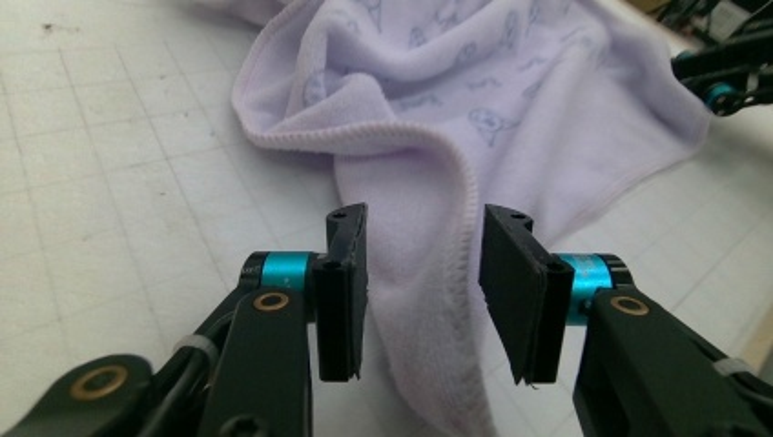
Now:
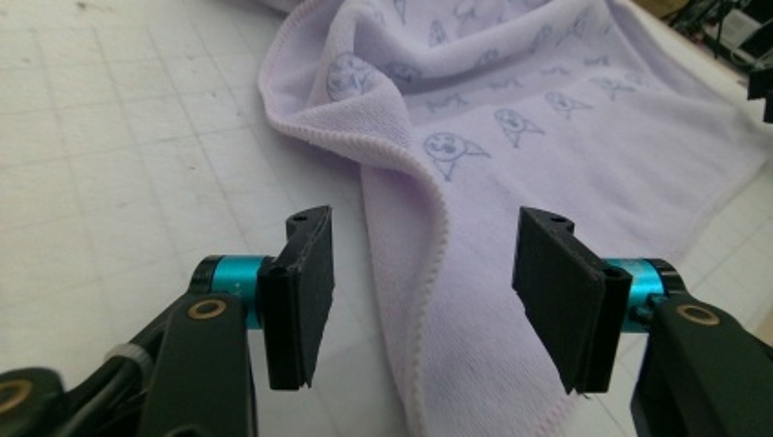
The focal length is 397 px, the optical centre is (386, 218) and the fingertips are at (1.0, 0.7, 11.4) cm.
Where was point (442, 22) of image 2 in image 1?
[422, 29]
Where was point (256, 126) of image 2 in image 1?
[230, 146]
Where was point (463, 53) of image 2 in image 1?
[441, 51]
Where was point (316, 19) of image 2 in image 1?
[290, 31]
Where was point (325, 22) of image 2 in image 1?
[298, 35]
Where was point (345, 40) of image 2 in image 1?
[317, 53]
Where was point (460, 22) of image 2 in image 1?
[441, 28]
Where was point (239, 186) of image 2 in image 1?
[212, 211]
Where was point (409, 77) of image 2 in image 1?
[387, 82]
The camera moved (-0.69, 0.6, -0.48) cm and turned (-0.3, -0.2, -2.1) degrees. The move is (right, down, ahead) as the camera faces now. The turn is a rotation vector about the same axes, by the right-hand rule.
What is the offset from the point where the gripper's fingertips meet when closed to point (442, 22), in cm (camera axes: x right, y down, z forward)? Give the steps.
Match in image 1: (422, 29)
Lens distortion: small
Corrected for the turn = (422, 29) rotated by (0.3, 0.2, 2.1) degrees = (430, 28)
Shift in x = 430 - 442 = -12 px
Pixels from centre = 430 - 386 = 44 px
Depth = (focal length * move right - pixels from centre * move ahead) / shift = (397 * (-0.69) - 44 * (-0.48)) / (-12) = (-273.93 - (-21.12)) / (-12) = -252.81 / (-12) = 21.1 cm
Right of the camera = (x - centre x) * depth / focal length = (442 - 386) * 21.1 / 397 = 3.0 cm
Down from the camera = (y - centre y) * depth / focal length = (22 - 218) * 21.1 / 397 = -10.4 cm
Offset = (right, down, depth) - fingertips = (3.0, -10.4, 21.1) - (1.0, 0.7, 11.4) = (2.0, -11.1, 9.7) cm
Between the fingers? no
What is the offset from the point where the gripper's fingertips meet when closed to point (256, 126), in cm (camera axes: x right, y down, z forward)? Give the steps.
Match in image 1: (230, 146)
Lens distortion: small
Corrected for the turn = (230, 146) rotated by (0.3, 0.2, 2.1) degrees = (234, 138)
Shift in x = 234 - 256 = -22 px
Pixels from centre = 234 - 386 = -152 px
Depth = (focal length * move right - pixels from centre * move ahead) / shift = (397 * (-0.69) - (-152) * (-0.48)) / (-22) = (-273.93 - 72.96) / (-22) = -346.89 / (-22) = 15.8 cm
Right of the camera = (x - centre x) * depth / focal length = (256 - 386) * 15.8 / 397 = -5.2 cm
Down from the camera = (y - centre y) * depth / focal length = (126 - 218) * 15.8 / 397 = -3.7 cm
Offset = (right, down, depth) - fingertips = (-5.2, -3.7, 15.8) - (1.0, 0.7, 11.4) = (-6.2, -4.4, 4.4) cm
Between the fingers? no
